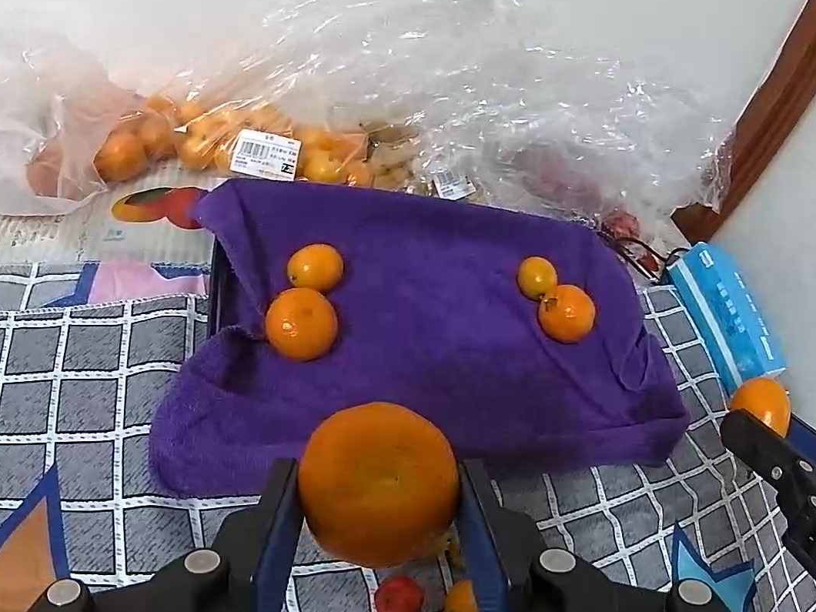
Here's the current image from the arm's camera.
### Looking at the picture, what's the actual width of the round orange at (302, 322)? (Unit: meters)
About 0.041 m across.

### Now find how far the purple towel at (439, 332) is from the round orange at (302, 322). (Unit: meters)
My estimate is 0.103 m.

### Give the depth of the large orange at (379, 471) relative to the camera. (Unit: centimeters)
Depth: 10.4 cm.

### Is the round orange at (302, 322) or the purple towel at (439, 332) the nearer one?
The round orange is nearer.

